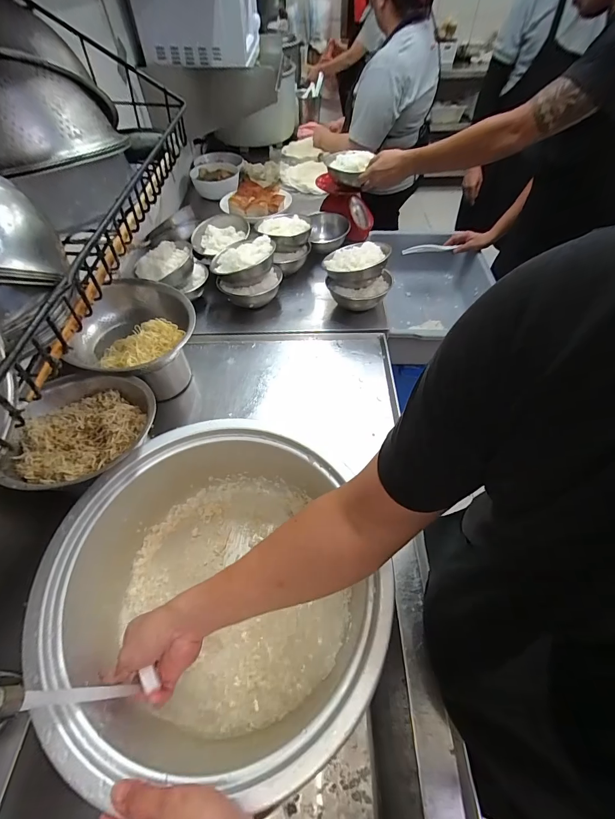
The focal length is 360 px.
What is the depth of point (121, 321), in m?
0.690
